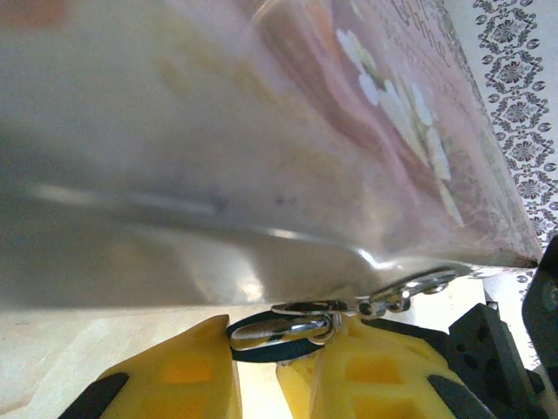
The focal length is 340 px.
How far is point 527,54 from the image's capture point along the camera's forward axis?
491 mm

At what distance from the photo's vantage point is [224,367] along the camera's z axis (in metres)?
0.067

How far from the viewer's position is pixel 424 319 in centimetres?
35.3

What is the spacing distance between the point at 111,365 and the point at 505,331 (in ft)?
0.554

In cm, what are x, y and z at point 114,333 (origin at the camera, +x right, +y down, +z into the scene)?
(-6.1, 4.6, 13.0)

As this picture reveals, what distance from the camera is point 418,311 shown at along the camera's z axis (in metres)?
0.343

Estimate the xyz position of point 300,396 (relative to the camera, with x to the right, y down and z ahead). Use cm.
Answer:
(1.0, 7.0, 12.9)

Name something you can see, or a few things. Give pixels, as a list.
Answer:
- small ring chain (400, 295)
- padlock (277, 333)
- pink tin (289, 148)

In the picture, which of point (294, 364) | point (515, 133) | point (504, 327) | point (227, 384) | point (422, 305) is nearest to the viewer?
point (227, 384)

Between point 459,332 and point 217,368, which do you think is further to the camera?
point 459,332

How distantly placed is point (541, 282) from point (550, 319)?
0.012m

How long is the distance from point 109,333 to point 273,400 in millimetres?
103

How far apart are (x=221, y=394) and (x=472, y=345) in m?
0.135

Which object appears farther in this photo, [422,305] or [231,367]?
[422,305]

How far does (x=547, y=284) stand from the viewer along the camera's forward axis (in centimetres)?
11.5

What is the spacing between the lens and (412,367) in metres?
0.067

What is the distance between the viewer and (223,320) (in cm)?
8.8

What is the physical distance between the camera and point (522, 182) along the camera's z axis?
532 millimetres
